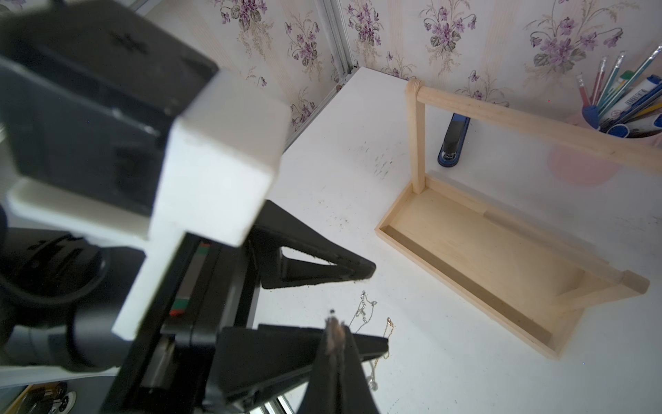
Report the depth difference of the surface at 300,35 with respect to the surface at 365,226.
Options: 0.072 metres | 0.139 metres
0.139 metres
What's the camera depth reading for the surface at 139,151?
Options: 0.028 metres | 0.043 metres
0.043 metres
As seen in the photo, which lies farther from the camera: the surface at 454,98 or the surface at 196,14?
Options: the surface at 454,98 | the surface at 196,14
the surface at 196,14
